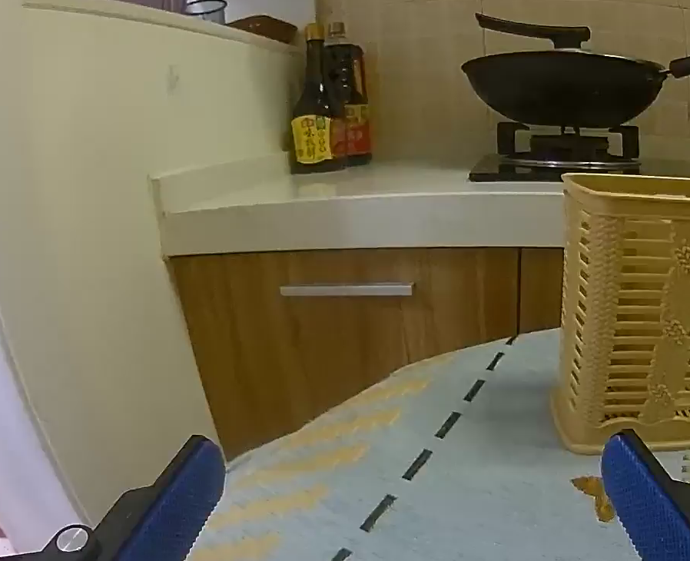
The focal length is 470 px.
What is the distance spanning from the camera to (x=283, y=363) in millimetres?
554

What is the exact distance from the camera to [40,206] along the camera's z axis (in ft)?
1.195

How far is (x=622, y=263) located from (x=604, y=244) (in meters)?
0.013

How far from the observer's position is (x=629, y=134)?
0.617 metres

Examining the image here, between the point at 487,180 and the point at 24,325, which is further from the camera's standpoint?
the point at 487,180

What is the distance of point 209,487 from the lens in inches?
3.94

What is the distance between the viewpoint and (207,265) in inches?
21.10

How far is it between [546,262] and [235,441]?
47.8cm

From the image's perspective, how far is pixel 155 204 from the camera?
524mm

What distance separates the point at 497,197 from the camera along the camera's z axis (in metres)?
0.406

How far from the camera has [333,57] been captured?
83.9cm

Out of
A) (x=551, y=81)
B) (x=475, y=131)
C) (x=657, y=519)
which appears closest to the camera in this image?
(x=657, y=519)

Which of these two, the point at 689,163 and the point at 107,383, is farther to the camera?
the point at 689,163

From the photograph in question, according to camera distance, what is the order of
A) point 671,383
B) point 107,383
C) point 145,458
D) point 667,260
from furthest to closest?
point 145,458, point 107,383, point 671,383, point 667,260

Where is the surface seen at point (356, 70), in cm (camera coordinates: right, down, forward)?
(1.3, -41.9, 87.7)

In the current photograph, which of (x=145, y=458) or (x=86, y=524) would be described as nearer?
(x=86, y=524)

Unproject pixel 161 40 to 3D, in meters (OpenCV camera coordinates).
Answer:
(-0.238, -0.299, 0.507)

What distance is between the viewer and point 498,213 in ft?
1.342

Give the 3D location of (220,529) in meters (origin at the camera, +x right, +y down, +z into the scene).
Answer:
(-0.069, 0.126, 0.214)

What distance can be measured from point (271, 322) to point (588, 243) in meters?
0.396

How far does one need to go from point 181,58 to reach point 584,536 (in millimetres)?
646

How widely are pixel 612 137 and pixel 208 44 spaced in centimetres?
63.7
